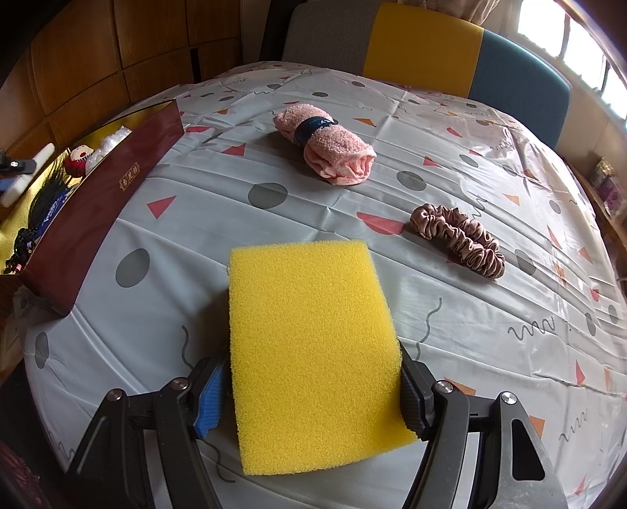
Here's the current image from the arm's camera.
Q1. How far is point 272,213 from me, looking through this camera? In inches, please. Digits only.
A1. 6.6

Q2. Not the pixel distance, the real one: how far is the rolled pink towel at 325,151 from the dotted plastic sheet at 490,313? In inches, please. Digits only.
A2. 6.9

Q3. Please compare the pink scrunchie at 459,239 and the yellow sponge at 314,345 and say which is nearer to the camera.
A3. yellow sponge

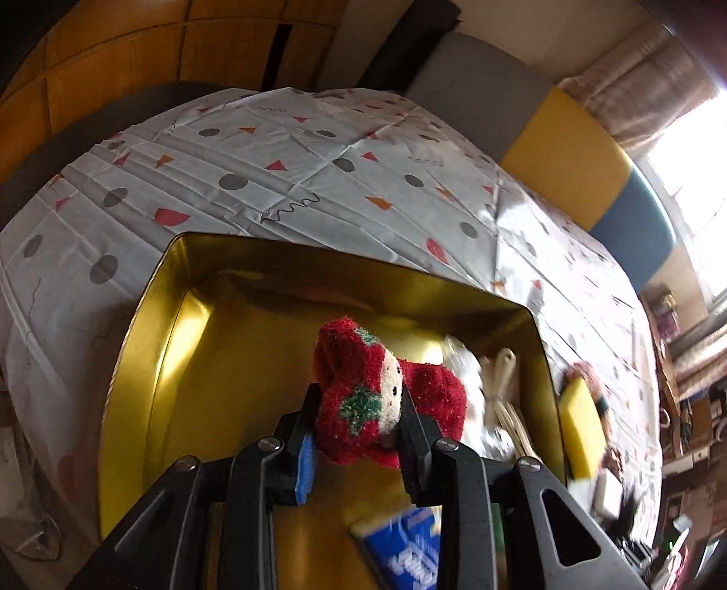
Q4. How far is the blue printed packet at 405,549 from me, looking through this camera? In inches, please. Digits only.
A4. 4.4

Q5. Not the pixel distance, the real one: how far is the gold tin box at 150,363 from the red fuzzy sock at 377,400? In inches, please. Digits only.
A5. 5.2

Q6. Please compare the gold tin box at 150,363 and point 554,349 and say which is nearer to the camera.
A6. gold tin box at 150,363

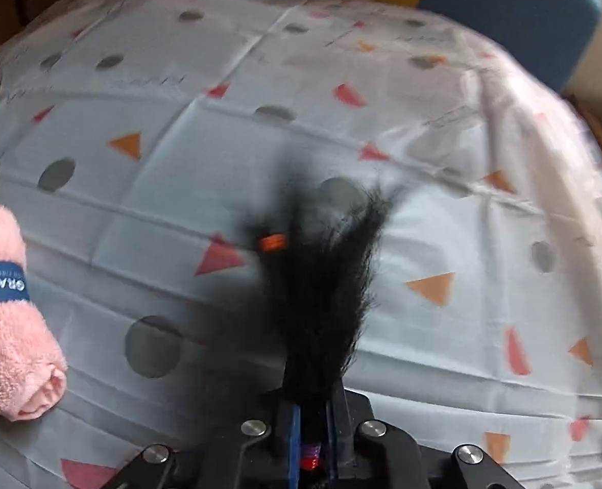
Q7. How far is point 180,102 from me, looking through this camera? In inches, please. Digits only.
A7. 8.8

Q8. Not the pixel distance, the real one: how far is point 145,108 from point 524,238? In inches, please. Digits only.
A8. 12.7

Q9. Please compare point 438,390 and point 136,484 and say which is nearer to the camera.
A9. point 136,484

